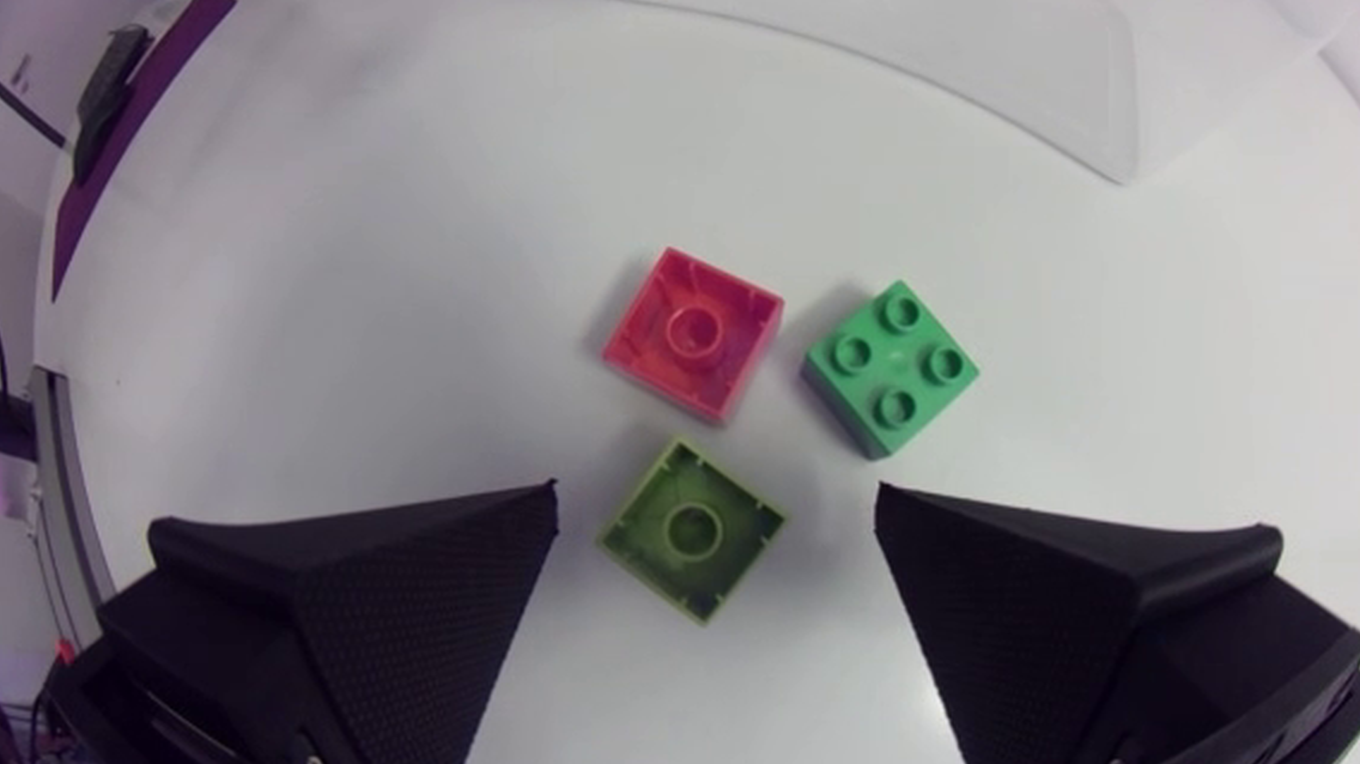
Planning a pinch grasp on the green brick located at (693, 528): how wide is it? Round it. 3 centimetres.
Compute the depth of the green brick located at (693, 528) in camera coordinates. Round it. 12 centimetres.
